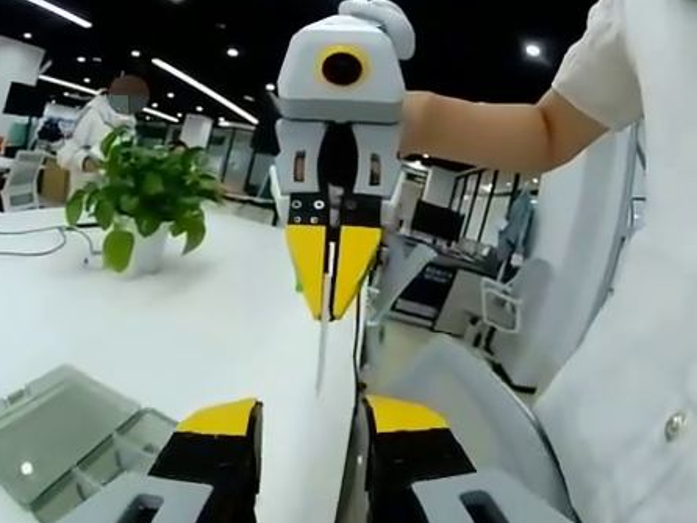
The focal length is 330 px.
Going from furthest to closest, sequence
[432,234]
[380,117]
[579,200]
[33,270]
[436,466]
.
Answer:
[432,234] → [579,200] → [33,270] → [380,117] → [436,466]

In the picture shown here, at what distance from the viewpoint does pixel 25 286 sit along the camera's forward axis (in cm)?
36.3

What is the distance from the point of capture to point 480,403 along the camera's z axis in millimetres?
258

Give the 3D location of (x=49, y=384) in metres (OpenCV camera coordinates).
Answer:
(-0.287, 0.126, 0.204)

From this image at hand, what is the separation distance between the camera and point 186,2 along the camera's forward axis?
257.6 centimetres

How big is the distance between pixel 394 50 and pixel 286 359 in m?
0.447

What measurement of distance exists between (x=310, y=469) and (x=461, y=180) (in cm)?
582.3

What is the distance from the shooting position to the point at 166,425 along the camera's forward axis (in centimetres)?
22.8

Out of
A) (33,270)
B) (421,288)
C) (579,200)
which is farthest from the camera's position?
(421,288)

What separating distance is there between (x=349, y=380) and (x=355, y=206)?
37.8 cm

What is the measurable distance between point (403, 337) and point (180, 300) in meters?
2.283

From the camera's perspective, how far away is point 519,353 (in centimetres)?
219.4

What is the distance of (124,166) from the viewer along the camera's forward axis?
1.751ft

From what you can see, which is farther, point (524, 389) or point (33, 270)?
point (524, 389)

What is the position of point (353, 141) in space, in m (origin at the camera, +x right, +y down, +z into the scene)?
(0.005, -0.076, 0.200)

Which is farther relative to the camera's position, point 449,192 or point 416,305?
point 449,192

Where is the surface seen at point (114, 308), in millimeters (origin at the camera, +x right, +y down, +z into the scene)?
(-384, 81, 443)

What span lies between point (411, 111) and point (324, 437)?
0.350 m

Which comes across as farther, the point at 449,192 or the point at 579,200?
the point at 449,192

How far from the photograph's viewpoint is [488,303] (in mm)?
2440

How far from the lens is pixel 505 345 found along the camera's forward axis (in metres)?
2.415

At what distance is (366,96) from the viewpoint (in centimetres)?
17.8

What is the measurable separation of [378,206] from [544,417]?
0.644ft
